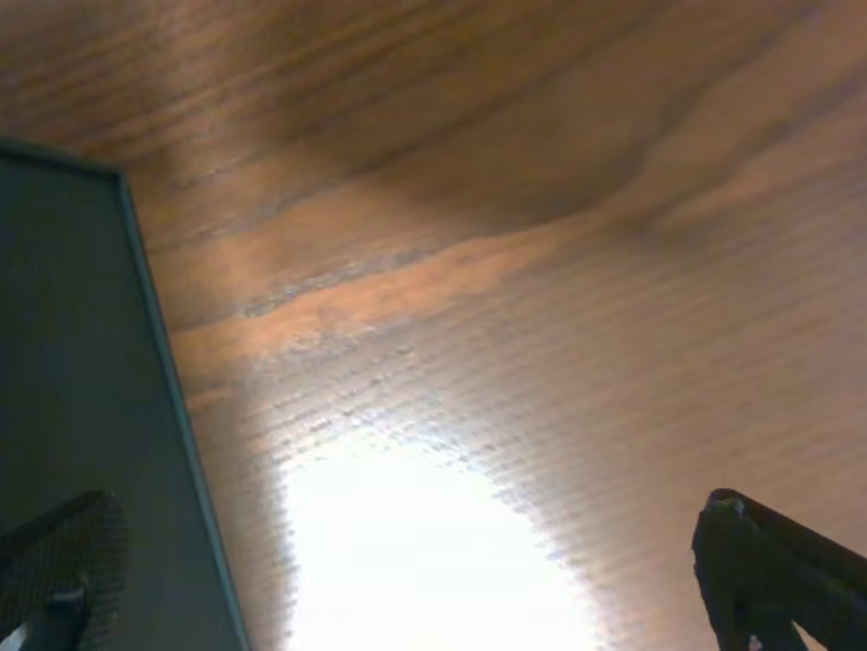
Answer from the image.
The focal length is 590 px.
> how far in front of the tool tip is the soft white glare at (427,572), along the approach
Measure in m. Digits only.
0.068
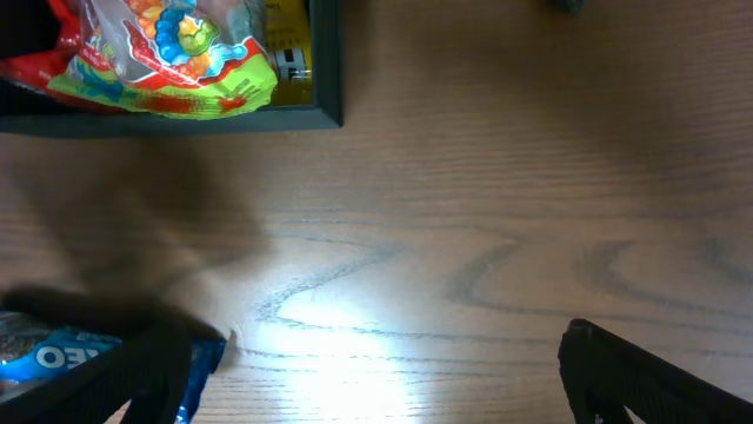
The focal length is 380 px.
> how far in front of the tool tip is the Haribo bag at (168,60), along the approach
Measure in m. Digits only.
0.109
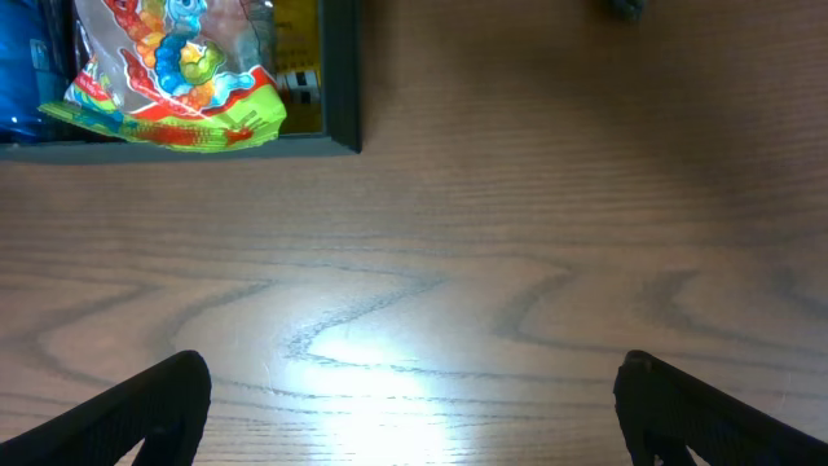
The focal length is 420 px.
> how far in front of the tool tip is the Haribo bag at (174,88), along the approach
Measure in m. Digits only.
0.114
